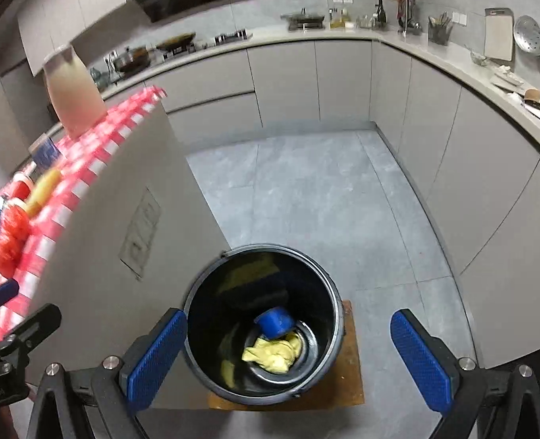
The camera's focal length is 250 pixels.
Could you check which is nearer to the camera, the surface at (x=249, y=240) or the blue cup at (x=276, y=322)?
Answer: blue cup at (x=276, y=322)
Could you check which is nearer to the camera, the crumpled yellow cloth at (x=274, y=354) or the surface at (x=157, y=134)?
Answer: crumpled yellow cloth at (x=274, y=354)
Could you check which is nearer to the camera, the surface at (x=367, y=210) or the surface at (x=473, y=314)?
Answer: surface at (x=473, y=314)
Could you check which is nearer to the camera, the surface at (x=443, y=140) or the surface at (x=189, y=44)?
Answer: surface at (x=443, y=140)
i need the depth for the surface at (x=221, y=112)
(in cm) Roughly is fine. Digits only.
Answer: 169
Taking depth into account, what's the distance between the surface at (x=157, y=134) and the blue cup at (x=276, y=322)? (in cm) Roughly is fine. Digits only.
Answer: 53
